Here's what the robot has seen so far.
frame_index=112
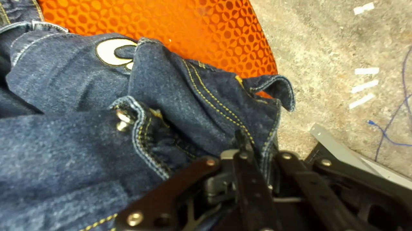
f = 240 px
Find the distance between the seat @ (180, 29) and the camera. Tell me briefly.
35.9 centimetres from the camera.
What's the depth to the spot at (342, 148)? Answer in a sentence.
That's 94.6 centimetres.
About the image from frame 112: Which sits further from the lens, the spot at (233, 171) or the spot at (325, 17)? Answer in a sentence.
I'd go with the spot at (325, 17).
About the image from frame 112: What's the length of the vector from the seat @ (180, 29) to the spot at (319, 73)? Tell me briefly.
Somewhere around 88.5 centimetres.
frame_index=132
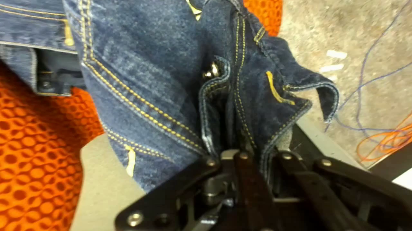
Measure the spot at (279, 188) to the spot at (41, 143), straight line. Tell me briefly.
approx 30.7 centimetres
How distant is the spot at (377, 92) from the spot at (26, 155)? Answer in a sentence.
I get 160.6 centimetres.
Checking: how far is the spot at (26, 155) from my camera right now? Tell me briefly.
Approximately 27.9 centimetres.
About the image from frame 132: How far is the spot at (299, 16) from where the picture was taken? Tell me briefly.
Approximately 104.8 centimetres.
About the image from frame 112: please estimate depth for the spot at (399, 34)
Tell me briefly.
Depth: 102.0 centimetres.
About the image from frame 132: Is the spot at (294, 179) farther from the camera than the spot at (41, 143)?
No.
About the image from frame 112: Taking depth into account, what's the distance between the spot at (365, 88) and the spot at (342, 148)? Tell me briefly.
Somewhere around 36.7 centimetres.
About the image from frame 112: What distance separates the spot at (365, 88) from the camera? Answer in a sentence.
It's about 110.9 centimetres away.
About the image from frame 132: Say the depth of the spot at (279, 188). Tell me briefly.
Roughly 12.7 centimetres.
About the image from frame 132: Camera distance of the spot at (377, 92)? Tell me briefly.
Estimated at 134.8 centimetres.
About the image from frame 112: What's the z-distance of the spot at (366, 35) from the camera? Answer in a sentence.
It's roughly 100.7 centimetres from the lens.
